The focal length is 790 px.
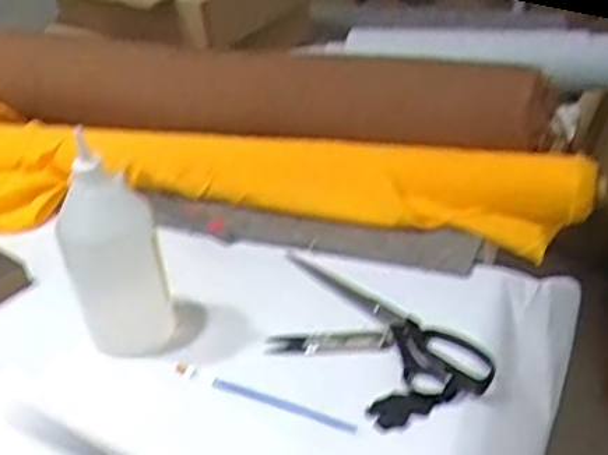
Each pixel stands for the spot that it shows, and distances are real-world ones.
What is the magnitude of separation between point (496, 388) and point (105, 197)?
344 millimetres

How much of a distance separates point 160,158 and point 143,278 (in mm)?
245

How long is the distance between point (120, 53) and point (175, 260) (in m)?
0.457

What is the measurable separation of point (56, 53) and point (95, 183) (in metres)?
0.608

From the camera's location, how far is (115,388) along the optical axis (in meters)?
0.662

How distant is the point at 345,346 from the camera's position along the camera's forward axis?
649 millimetres

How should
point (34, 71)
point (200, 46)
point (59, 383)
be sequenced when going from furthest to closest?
point (34, 71), point (200, 46), point (59, 383)

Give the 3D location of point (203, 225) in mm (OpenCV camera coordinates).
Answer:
(-105, -2, 823)

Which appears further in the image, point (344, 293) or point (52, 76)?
point (52, 76)

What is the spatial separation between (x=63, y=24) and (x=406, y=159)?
0.604m

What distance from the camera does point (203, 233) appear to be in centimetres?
82.2

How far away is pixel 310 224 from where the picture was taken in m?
0.792

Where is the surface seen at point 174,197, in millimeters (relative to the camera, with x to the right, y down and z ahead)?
(-141, -33, 855)

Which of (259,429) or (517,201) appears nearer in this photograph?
(259,429)

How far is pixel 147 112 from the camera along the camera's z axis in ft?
3.868

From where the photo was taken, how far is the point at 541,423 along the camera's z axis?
648mm

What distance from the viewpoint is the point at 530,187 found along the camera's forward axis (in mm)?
796

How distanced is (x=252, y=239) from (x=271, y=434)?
248mm

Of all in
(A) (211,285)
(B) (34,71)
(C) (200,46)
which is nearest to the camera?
(A) (211,285)

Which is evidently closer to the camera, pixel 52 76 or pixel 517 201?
pixel 517 201

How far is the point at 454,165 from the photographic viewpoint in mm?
797

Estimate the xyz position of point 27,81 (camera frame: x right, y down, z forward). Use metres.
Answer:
(-0.425, -0.224, 1.205)

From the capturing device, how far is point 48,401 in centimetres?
67.1
